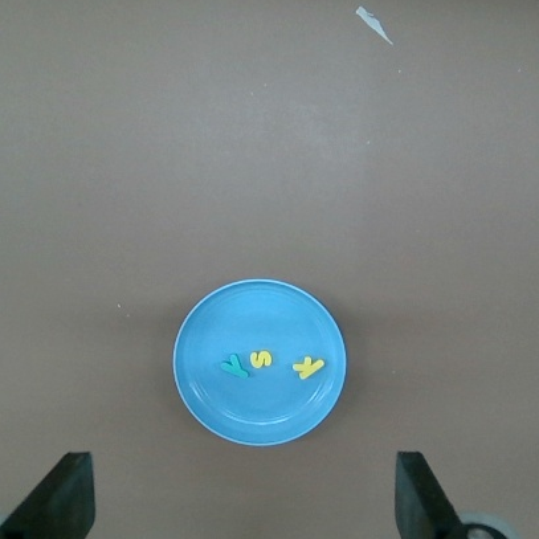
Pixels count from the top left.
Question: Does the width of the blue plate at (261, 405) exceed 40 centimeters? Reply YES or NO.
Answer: NO.

